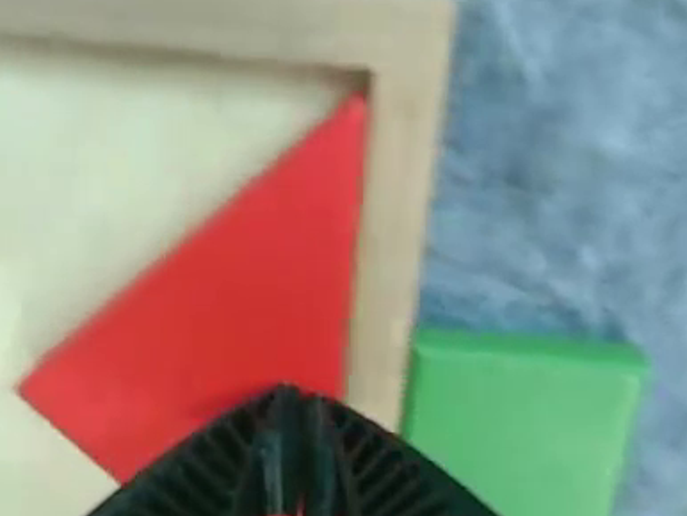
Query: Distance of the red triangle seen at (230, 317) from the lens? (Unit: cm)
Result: 11.5 centimeters
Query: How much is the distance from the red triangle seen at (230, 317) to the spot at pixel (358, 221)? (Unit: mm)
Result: 23 millimeters
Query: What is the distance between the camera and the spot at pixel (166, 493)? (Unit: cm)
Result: 9.5 centimeters
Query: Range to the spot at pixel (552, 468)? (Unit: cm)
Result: 12.2 centimeters
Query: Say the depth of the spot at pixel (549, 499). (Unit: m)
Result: 0.124 meters
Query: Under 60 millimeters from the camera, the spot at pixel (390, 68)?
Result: nope
